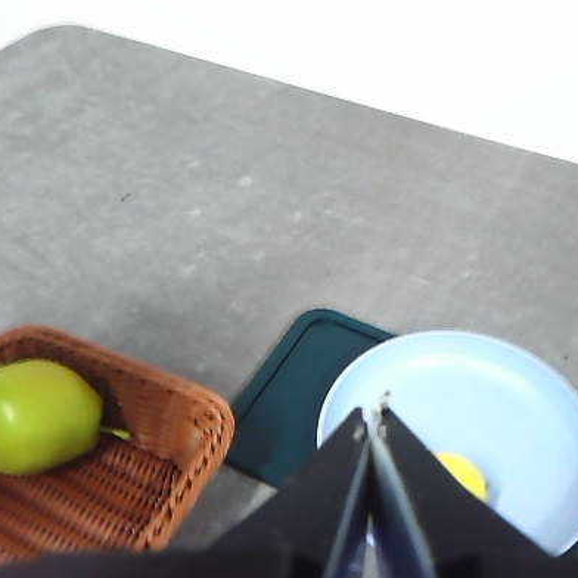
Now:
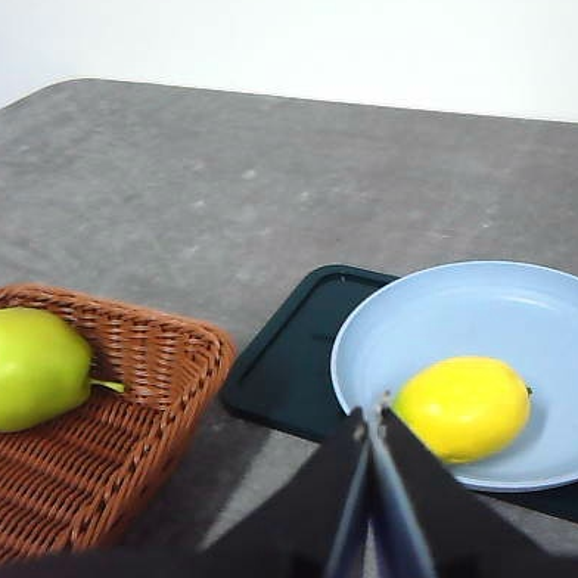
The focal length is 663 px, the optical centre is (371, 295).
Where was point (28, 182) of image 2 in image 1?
[23, 161]
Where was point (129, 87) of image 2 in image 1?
[121, 45]
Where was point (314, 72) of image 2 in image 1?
[315, 65]
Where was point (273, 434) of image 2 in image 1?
[261, 487]
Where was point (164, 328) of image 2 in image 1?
[171, 393]
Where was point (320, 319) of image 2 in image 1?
[310, 367]
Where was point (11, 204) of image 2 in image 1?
[6, 188]
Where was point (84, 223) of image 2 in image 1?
[82, 222]
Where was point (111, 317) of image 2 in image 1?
[120, 373]
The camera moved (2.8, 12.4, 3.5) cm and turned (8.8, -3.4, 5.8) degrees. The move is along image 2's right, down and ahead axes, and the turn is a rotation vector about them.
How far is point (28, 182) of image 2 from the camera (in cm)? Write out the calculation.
Match in image 1: (23, 161)
Lens distortion: small
Without the rotation = (23, 161) rotated by (-8.8, 3.4, -5.8) degrees = (70, 299)
Parallax in y = 299 - 182 = 117 px
Pixels from centre = 299 - 295 = 4 px
Depth = (focal length · move down - pixels from centre · move ahead) / parallax = (663 · 12.4 - 4 · 3.5) / 117 = (8221.2 - 14) / 117 = 8207.2 / 117 = 70.1 cm
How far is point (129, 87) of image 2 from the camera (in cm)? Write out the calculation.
Match in image 1: (121, 45)
Lens distortion: small
Without the rotation = (121, 45) rotated by (-8.8, 3.4, -5.8) degrees = (157, 182)
Parallax in y = 182 - 87 = 95 px
Pixels from centre = 182 - 295 = -113 px
Depth = (focal length · move down - pixels from centre · move ahead) / parallax = (663 · 12.4 - (-113) · 3.5) / 95 = (8221.2 - (-395.5)) / 95 = 8616.7 / 95 = 90.7 cm
